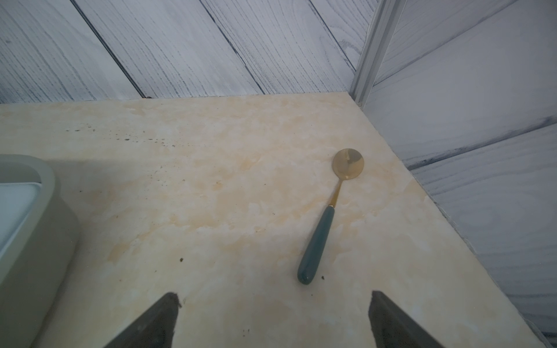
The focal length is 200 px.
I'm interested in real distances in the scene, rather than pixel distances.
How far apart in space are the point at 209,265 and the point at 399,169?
0.272 m

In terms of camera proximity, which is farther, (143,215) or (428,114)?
(428,114)

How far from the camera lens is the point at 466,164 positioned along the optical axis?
25.8cm

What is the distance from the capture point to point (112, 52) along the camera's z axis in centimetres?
31.2

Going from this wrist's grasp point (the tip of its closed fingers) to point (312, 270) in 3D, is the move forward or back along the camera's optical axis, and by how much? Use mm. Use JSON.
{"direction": "forward", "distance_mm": 79}

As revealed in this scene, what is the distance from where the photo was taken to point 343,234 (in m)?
0.210

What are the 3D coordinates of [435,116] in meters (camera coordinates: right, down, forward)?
(0.237, -0.093, 0.288)

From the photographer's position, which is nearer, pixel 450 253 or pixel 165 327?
pixel 165 327

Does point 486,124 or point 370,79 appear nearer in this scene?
point 486,124

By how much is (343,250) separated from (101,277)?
22.3 centimetres

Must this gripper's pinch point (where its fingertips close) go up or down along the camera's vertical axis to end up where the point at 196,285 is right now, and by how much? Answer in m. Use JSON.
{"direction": "down", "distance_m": 0.032}

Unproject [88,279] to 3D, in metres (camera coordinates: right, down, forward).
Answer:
(-0.162, 0.077, 0.169)

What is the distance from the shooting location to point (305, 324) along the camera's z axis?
159 millimetres

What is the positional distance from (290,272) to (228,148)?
178mm

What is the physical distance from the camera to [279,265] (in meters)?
0.186

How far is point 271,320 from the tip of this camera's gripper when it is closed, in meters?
0.083

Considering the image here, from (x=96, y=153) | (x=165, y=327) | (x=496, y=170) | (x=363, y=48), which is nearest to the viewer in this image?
(x=165, y=327)

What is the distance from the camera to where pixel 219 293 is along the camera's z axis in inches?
6.64

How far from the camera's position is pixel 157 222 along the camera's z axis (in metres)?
0.206

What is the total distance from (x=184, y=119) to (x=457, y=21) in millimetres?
402

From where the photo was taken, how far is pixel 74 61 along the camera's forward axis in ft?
1.009

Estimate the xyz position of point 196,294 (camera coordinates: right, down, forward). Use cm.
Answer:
(-6.7, 8.8, 16.7)

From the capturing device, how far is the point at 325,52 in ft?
1.218

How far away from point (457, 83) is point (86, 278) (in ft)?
1.519

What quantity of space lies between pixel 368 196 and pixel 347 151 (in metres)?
0.060

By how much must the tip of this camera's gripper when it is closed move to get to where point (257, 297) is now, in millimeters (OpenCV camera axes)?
(-16, 41, 73)

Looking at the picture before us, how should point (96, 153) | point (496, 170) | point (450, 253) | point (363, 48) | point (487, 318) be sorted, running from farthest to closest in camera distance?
1. point (363, 48)
2. point (96, 153)
3. point (496, 170)
4. point (450, 253)
5. point (487, 318)
